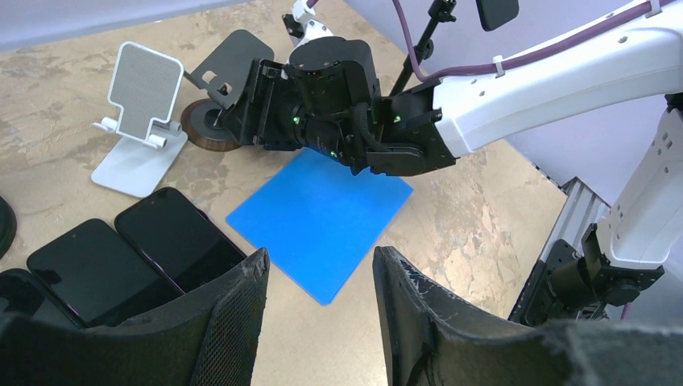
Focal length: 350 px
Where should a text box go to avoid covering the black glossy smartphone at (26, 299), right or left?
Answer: Right.
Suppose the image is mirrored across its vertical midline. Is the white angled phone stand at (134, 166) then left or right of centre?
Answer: Right.
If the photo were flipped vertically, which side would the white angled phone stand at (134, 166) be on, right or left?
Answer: Left.
